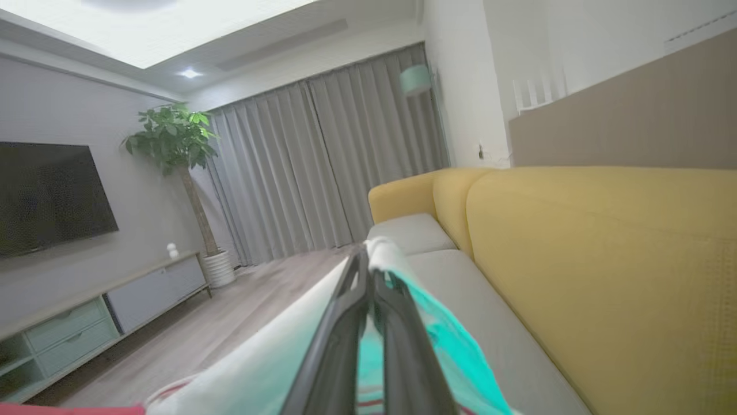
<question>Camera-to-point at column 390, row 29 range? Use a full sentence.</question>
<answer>The distance between the lens and the point at column 390, row 29 is 10.2 feet.</answer>
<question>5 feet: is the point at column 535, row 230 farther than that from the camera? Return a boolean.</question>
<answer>false</answer>
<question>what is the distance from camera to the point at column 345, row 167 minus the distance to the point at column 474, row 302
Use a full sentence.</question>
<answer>The point at column 345, row 167 is farther from the camera than the point at column 474, row 302 by 8.8 feet.</answer>
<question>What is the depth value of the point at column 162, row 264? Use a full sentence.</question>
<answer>In this image, the depth of the point at column 162, row 264 is roughly 7.6 feet.</answer>
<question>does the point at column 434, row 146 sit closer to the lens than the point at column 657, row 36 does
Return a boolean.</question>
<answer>false</answer>
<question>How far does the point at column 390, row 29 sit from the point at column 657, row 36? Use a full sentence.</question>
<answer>Measured point to point, the point at column 657, row 36 and the point at column 390, row 29 are 9.7 feet apart.</answer>
